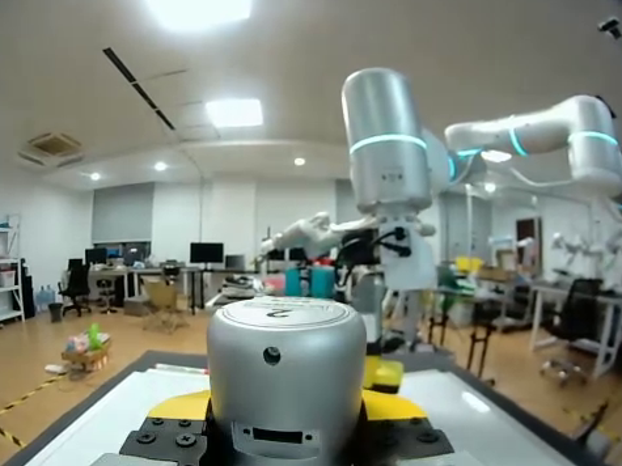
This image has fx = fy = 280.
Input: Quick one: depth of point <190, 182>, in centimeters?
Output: Approximately 481.6 cm
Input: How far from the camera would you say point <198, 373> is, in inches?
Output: Approximately 16.5 in
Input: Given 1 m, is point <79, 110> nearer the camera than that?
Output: No
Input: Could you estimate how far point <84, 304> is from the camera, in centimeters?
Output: Approximately 375.7 cm
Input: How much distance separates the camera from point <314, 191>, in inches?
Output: Approximately 196.5 in
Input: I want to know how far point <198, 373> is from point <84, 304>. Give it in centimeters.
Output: Approximately 528.5 cm
